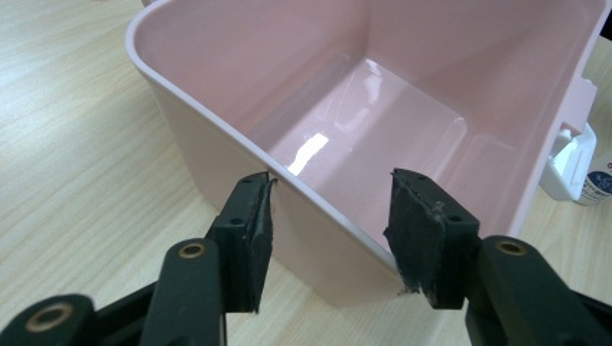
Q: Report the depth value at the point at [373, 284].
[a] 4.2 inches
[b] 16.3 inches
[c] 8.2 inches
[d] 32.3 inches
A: [a]
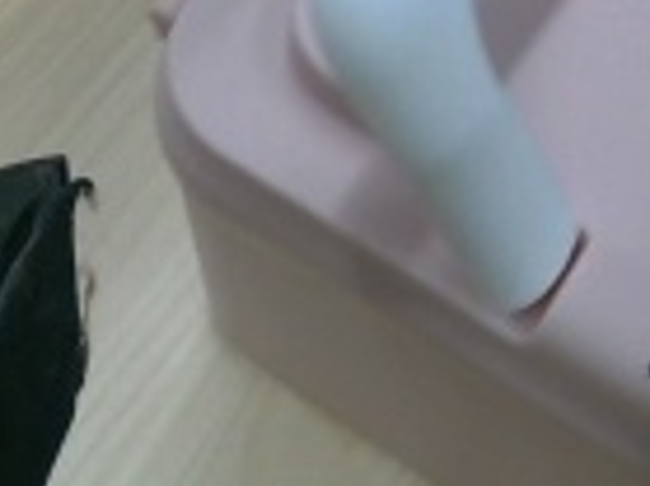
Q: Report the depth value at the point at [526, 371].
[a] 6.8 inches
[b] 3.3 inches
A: [a]
